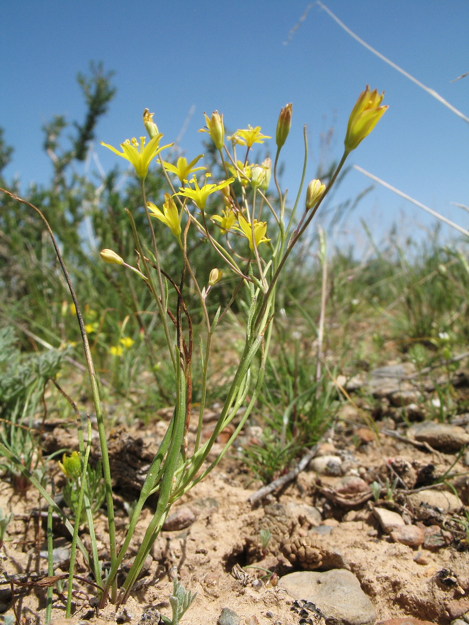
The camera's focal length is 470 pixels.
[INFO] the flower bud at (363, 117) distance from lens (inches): 4.7
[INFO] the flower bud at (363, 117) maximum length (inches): 0.7
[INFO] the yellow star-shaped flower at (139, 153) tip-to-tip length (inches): 0.8
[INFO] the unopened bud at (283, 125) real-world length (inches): 0.6
